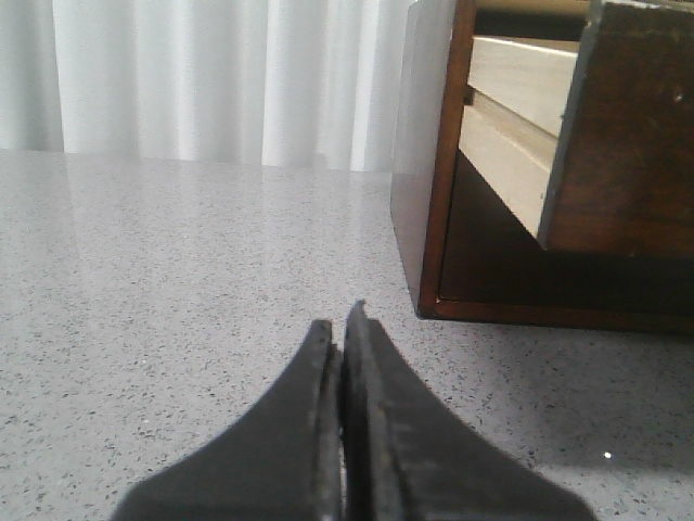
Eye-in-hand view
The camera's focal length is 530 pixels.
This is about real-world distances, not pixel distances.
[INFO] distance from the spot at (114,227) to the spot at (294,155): 12.8 inches
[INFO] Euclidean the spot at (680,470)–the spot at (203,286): 11.7 inches
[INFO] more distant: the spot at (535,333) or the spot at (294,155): the spot at (294,155)
